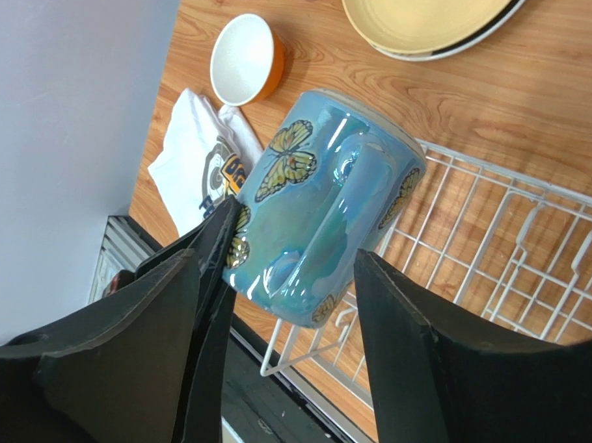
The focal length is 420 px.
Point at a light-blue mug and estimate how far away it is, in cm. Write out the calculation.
Position in the image: (337, 172)
Edge pixels: (255, 302), (376, 112)
Span in the image = √((376 - 255)² + (302 - 112)²) = 225 px
Physical span ≈ 10.5 cm
Depth = focal length × physical span / span in the image = 420 × 10.5 / 225 = 19.6 cm
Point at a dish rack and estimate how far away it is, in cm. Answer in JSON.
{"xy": [543, 256], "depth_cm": 36.6}
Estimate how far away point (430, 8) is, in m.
0.420
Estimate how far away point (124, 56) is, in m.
0.762
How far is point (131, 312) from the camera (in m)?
0.087
